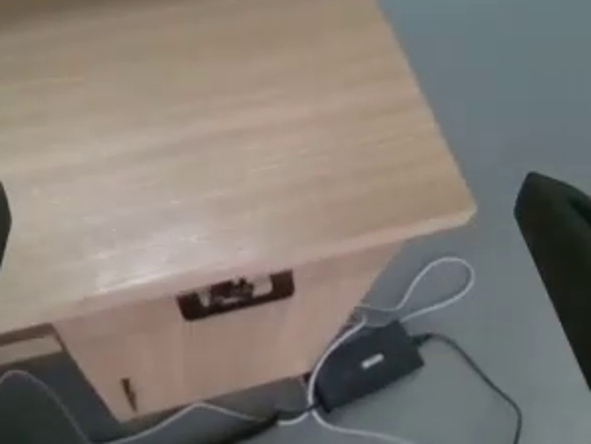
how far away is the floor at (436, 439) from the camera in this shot Close to 1176 mm.
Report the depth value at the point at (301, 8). Approximately 629 mm.
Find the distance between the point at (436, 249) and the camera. Approximately 1326 mm.
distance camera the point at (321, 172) Around 557 mm.
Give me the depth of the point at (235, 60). It's roughly 590 mm from the lens.
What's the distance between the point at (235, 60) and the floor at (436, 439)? Around 843 mm, point to point.
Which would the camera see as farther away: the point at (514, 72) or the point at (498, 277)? I think the point at (514, 72).
